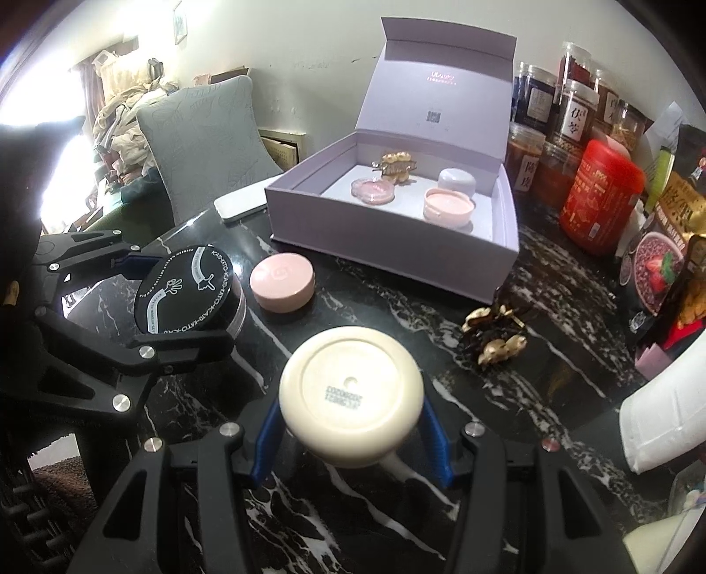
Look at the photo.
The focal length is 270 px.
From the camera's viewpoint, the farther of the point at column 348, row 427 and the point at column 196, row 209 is the point at column 196, row 209.
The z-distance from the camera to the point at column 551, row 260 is 25.4cm.
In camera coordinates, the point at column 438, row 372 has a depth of 17.5cm.
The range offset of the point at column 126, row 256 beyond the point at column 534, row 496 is 7.5cm.
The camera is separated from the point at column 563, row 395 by 15.5cm.
